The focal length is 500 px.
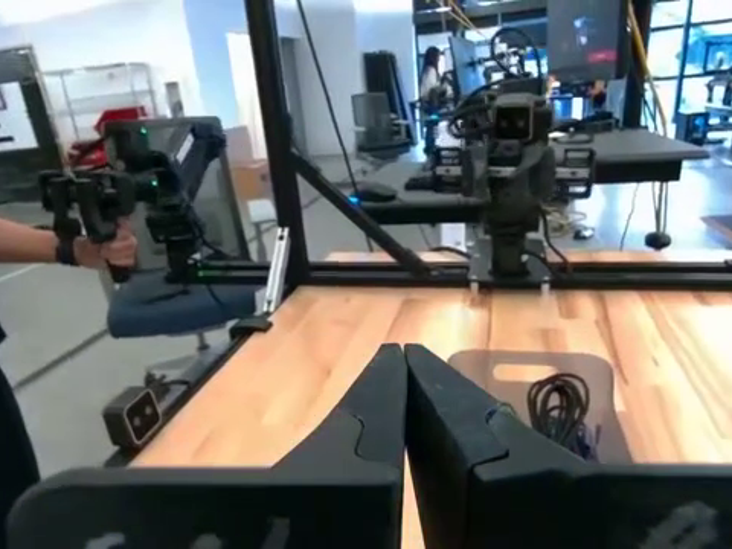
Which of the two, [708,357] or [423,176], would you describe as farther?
[423,176]

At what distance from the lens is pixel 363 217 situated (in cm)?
82.2

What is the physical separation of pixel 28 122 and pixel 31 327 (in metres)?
3.320

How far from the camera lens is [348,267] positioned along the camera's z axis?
91.1 cm

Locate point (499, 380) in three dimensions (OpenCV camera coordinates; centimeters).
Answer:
(12.7, 10.1, 47.4)

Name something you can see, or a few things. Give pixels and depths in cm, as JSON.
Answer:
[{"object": "black coil", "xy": [557, 404], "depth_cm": 44.7}]

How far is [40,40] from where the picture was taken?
17.083 feet

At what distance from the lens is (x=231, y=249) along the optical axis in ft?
6.741

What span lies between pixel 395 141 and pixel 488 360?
521.5 cm

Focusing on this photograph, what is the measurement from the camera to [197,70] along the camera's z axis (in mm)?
5599

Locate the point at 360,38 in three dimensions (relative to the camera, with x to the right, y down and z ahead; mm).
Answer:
(-59, -2633, 5549)

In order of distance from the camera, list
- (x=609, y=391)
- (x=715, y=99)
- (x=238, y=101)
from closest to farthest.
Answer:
1. (x=609, y=391)
2. (x=715, y=99)
3. (x=238, y=101)

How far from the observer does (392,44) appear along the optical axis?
551.6 cm

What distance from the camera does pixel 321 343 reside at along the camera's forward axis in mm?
675

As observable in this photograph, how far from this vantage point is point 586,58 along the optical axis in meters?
1.100

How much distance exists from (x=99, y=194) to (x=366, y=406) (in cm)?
74.6

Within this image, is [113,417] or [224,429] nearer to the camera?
[113,417]

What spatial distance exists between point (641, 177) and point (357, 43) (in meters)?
5.169
